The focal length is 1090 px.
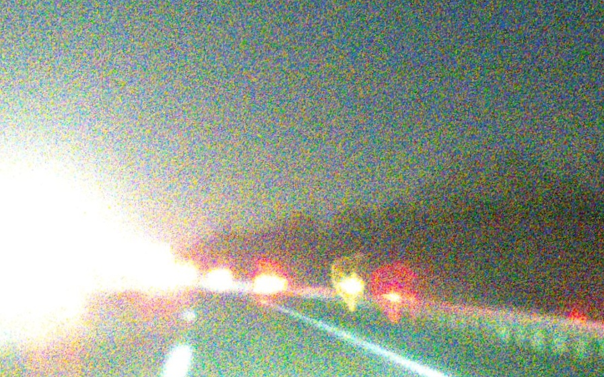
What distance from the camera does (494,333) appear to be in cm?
2618

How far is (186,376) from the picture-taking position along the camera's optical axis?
15.5 m

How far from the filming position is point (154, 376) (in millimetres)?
15462

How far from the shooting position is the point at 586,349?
788 inches

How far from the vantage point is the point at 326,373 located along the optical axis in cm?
1602

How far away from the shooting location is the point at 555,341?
73.1 feet

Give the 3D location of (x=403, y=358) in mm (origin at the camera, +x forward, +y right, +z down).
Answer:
(18910, 1774, 2840)

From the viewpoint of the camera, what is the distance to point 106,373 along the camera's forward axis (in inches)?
602

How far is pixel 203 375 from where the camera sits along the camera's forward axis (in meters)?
15.2

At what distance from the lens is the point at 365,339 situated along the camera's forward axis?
23.8 metres

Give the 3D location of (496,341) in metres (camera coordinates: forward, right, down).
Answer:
(24.89, 4.46, 3.35)

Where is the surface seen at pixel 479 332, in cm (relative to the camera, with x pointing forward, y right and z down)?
(2632, 430, 335)
